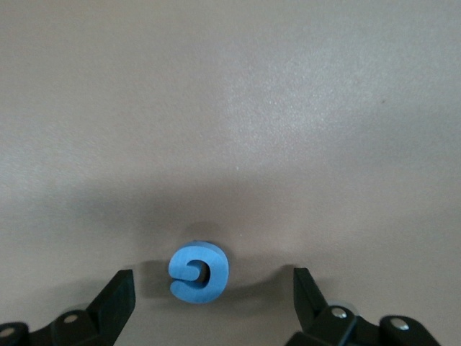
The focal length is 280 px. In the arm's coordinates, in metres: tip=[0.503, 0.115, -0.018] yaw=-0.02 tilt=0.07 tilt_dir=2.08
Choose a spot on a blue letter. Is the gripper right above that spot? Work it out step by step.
Blue letter: at (198, 272)
Where the gripper would land: (213, 275)
Gap right in the image ≈ -0.006 m
Gap up in the image ≈ 0.009 m
Image right, in the arm's axes = (cos(yaw), sin(yaw)) = (cos(-0.02), sin(-0.02)) = (1.000, -0.020)
Image up, in the arm's axes = (-sin(yaw), cos(yaw)) = (0.020, 1.000)
Move = gap right * image right + gap up * image up = -0.006 * (1.000, -0.020) + 0.009 * (0.020, 1.000) = (-0.006, 0.009) m
Target = tip + move = (0.503, 0.115) + (-0.006, 0.009) = (0.497, 0.124) m
Distance to move = sqrt((-0.006)^2 + 0.009^2) = 0.011 m
Lined up (within 0.02 m)? 0.011 < 0.02, so yes
